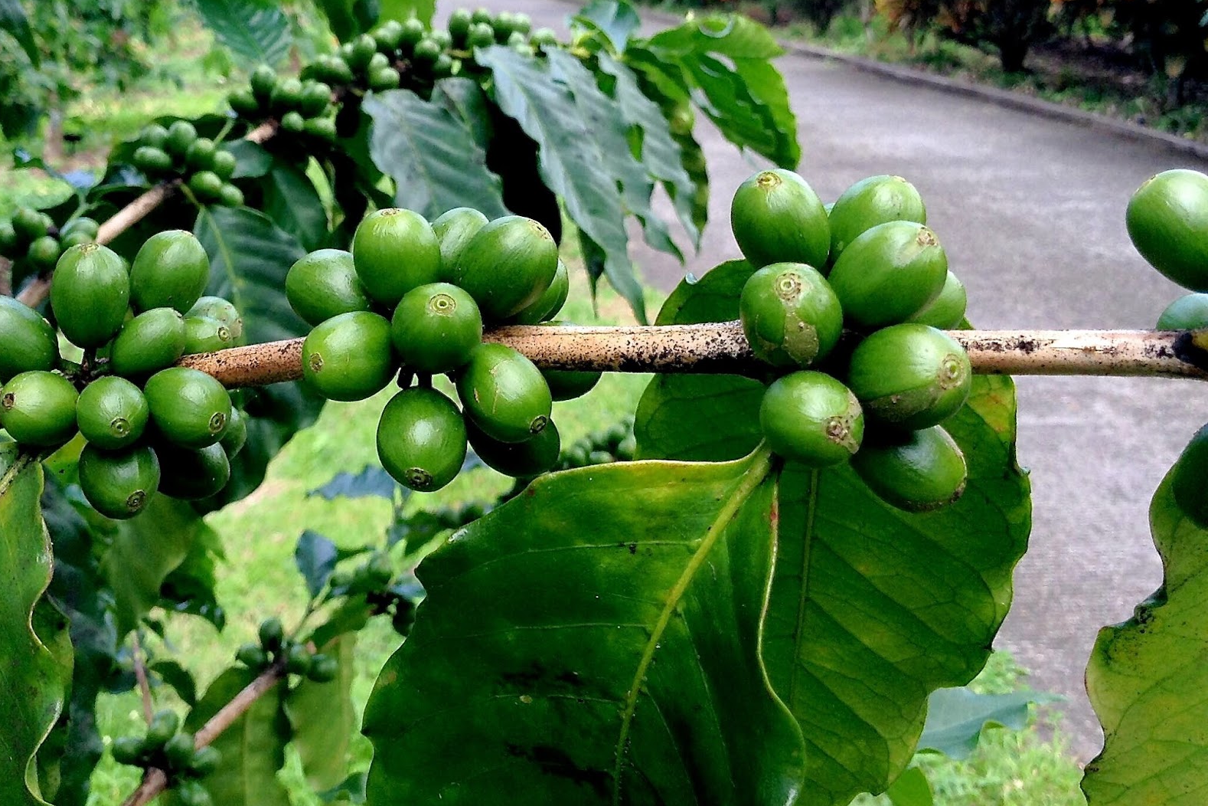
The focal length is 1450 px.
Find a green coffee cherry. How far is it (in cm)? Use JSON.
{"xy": [909, 375], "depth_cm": 18.1}
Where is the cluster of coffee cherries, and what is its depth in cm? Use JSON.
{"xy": [859, 310], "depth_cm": 19.3}
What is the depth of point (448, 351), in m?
0.197
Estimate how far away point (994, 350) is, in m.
0.190
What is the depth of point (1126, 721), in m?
0.206
